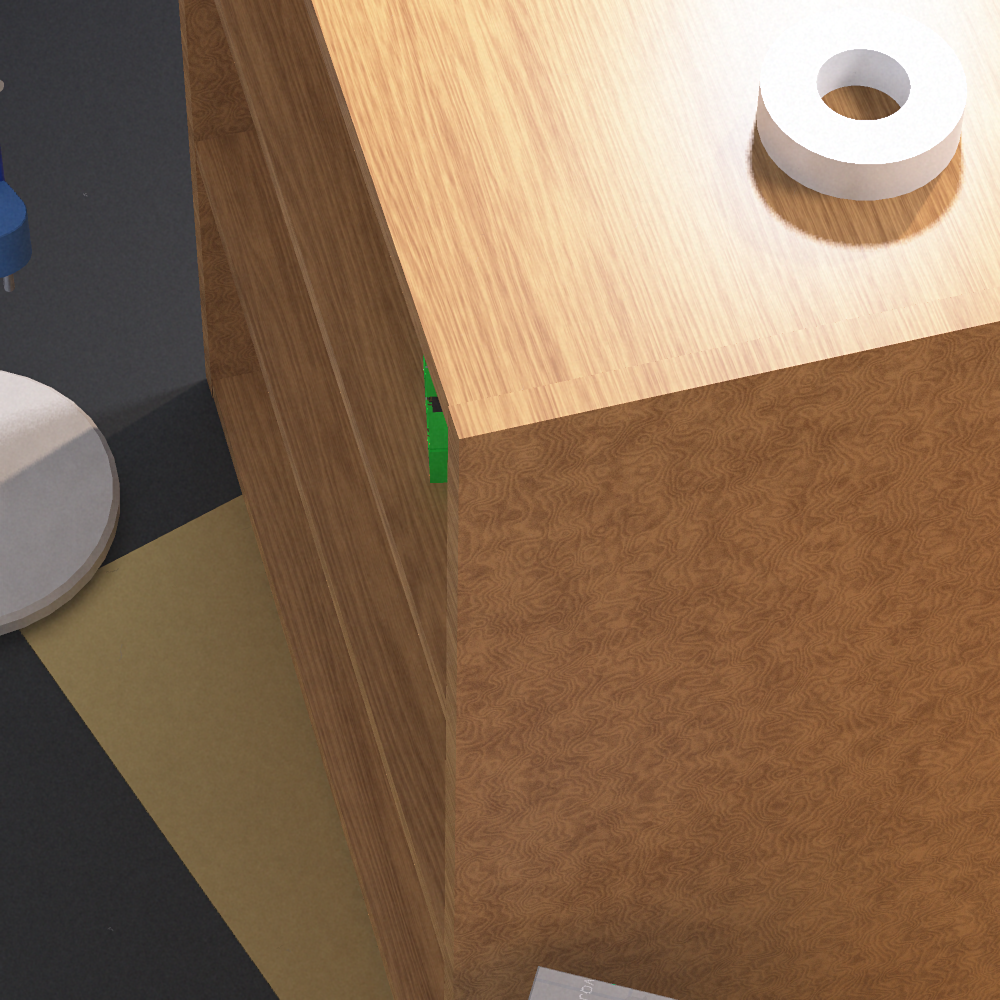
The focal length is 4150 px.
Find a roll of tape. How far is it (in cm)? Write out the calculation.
Position in the image: (852, 144)
Edges: (759, 91), (963, 116)
Size in the image = sqrt((963 - 759)**2 + (116 - 91)**2) = 206 px
Real size ~ 6.9 cm
Distance = focal length * real size / size in the image = 4150 * 6.9 / 206 = 139.0 cm
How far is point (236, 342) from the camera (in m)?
2.003
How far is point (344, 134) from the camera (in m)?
1.644
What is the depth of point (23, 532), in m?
1.968
